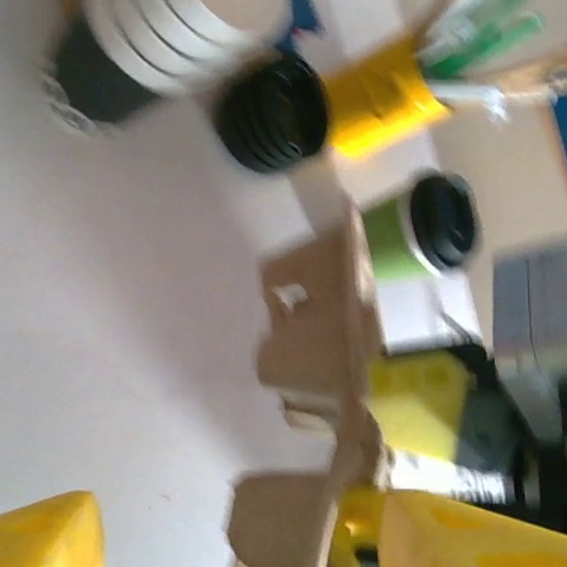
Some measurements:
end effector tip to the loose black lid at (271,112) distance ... 408 millimetres.
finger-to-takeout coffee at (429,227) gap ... 424 millimetres.
